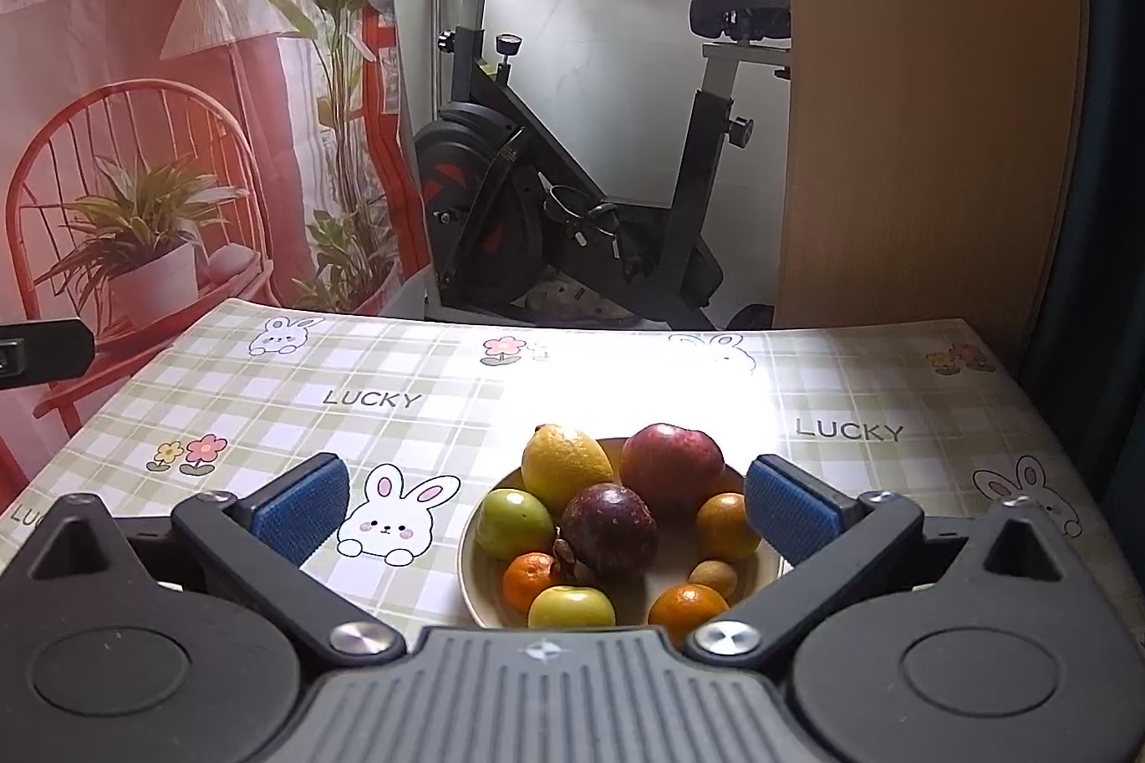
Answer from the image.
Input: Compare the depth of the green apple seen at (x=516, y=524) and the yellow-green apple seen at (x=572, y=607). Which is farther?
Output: green apple
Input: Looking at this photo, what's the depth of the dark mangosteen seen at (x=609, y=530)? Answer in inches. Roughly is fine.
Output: 13
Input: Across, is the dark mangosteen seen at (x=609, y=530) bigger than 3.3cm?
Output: yes
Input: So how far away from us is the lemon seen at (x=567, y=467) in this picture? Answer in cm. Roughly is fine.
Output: 37
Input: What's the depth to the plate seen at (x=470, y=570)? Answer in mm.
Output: 347
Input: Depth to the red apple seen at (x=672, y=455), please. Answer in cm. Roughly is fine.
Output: 37
